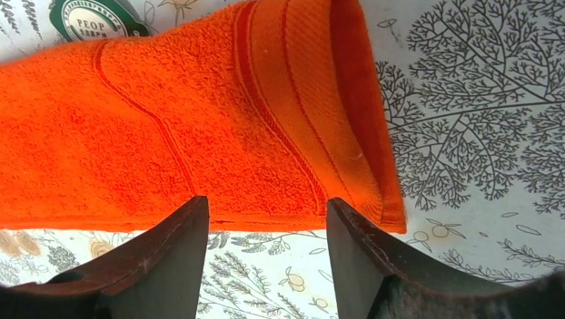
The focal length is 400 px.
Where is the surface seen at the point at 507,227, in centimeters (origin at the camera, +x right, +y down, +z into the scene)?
(9.2, 2.8, 16.3)

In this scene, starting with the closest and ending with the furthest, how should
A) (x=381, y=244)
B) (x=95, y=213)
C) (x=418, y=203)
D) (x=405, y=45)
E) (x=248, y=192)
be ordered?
1. (x=381, y=244)
2. (x=405, y=45)
3. (x=418, y=203)
4. (x=248, y=192)
5. (x=95, y=213)

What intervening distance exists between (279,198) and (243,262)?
0.071 metres

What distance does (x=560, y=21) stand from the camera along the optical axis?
12.3cm

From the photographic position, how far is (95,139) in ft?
0.719

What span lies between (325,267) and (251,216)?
5.1 centimetres

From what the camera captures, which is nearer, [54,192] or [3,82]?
[3,82]

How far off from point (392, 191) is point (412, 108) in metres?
0.036

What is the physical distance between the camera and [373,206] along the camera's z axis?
16.8 centimetres

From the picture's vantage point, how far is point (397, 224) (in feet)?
0.576

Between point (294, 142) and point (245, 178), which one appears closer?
point (294, 142)

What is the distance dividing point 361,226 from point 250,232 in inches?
4.92

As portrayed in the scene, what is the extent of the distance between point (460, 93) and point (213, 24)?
0.092 metres

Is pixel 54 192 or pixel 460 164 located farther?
pixel 54 192

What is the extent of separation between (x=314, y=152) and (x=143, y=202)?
0.126 meters

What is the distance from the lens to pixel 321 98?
5.39 inches

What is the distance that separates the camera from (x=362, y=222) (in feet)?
0.368

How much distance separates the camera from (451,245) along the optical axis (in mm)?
177

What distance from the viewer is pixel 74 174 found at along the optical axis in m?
0.246

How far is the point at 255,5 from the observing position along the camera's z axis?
133 millimetres

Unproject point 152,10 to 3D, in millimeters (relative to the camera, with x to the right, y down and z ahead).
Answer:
(-60, -68, 177)

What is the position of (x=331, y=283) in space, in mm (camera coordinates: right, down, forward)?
(27, 69, 219)

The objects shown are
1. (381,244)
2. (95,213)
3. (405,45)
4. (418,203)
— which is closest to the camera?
(381,244)
